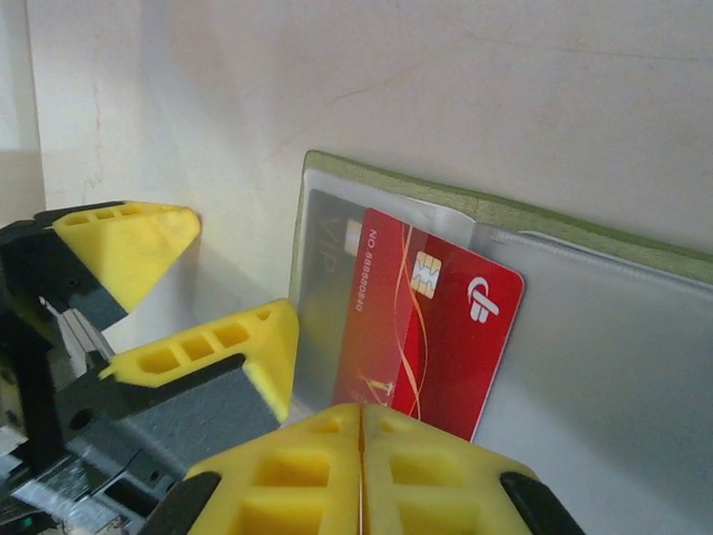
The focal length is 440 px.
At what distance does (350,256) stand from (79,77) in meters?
0.323

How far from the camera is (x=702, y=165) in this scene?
0.082 metres

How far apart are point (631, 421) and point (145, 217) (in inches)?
8.24

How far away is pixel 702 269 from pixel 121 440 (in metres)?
0.142

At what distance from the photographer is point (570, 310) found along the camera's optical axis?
102 mm

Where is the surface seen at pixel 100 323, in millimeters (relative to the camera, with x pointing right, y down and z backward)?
(-129, 29, -221)

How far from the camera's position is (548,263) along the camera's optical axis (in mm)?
104

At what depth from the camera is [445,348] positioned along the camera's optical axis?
128 millimetres

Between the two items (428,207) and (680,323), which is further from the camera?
(428,207)

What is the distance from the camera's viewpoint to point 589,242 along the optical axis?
3.82 inches

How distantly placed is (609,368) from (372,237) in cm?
7.6

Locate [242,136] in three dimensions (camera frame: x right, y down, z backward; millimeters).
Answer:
(-49, -57, -191)

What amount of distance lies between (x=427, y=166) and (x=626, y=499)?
0.314 feet

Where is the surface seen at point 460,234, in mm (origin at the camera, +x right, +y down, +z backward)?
(29, -9, -120)

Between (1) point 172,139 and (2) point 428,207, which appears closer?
(2) point 428,207

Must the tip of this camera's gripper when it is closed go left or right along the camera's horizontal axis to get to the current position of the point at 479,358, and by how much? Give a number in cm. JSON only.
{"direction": "right", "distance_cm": 3.3}

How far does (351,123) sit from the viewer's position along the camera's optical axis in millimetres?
144

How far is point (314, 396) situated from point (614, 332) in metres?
0.118

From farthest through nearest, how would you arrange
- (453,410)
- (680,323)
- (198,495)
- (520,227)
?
(453,410), (520,227), (680,323), (198,495)

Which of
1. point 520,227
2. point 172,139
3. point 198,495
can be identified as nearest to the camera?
point 198,495

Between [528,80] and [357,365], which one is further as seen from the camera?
[357,365]

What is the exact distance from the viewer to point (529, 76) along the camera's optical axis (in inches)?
4.01

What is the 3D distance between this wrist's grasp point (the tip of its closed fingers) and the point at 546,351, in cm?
5.0

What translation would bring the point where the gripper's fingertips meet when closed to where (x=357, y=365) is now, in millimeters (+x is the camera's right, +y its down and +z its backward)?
(0, 1, -64)

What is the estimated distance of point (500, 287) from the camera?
0.371 ft

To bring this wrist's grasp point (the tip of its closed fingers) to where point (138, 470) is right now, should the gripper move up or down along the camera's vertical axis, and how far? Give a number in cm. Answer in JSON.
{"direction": "down", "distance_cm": 2.5}

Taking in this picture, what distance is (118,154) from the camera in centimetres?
30.5
